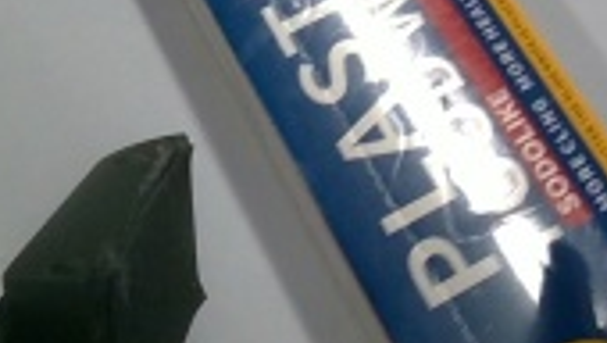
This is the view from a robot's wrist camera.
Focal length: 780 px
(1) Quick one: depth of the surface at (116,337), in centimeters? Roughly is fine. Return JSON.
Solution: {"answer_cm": 7}
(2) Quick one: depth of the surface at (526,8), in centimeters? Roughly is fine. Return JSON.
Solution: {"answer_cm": 20}
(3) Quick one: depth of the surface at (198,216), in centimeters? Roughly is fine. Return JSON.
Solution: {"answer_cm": 19}
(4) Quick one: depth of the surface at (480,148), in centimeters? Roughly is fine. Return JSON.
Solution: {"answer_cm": 13}
